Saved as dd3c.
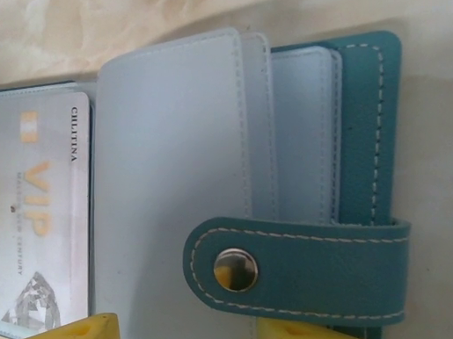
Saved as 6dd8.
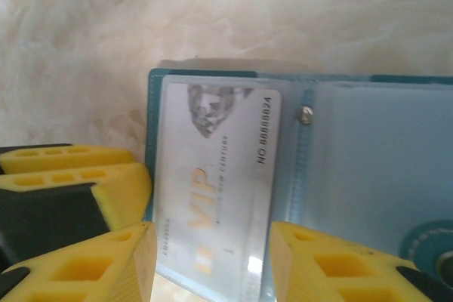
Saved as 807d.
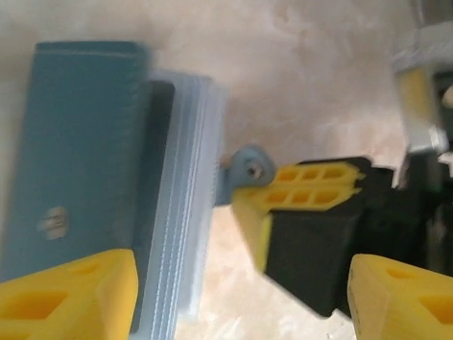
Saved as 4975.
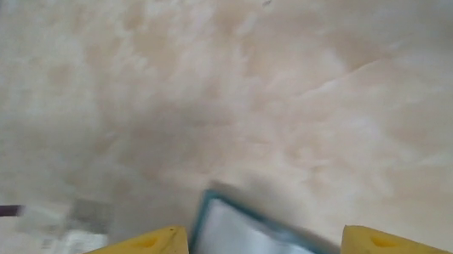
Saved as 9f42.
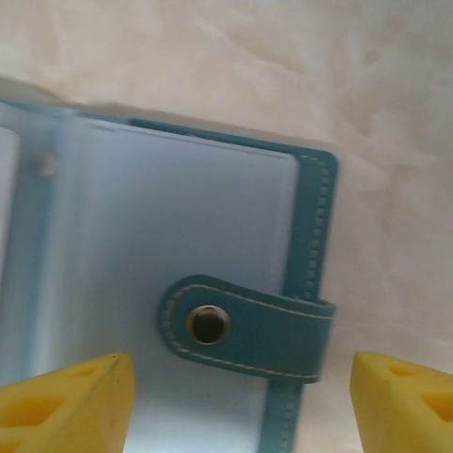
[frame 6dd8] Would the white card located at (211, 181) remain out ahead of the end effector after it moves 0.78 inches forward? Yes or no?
Yes.
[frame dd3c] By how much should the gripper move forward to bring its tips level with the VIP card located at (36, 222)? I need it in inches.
About 1.6 inches.
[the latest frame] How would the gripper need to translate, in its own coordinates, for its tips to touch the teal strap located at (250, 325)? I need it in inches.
Move 0.1 inches to the right, 0.1 inches up and 0.5 inches forward.
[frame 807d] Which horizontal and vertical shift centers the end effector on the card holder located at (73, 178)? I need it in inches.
Move the gripper 2.3 inches to the left and 0.1 inches up.
